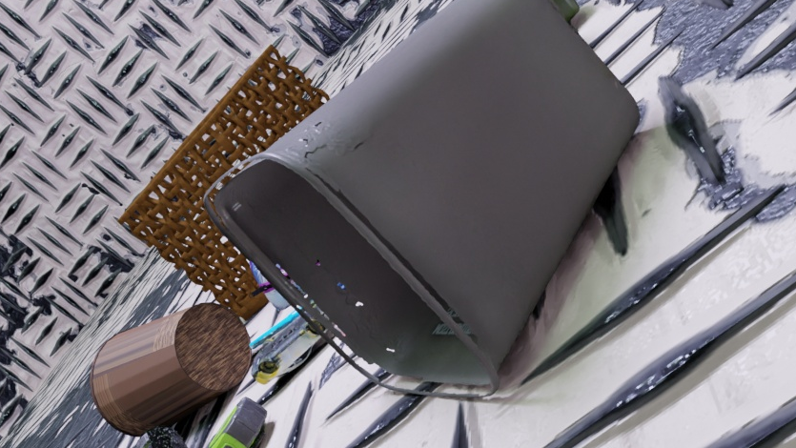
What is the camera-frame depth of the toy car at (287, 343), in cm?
84.5
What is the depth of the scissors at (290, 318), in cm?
89.0
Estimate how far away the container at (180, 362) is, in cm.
101.7
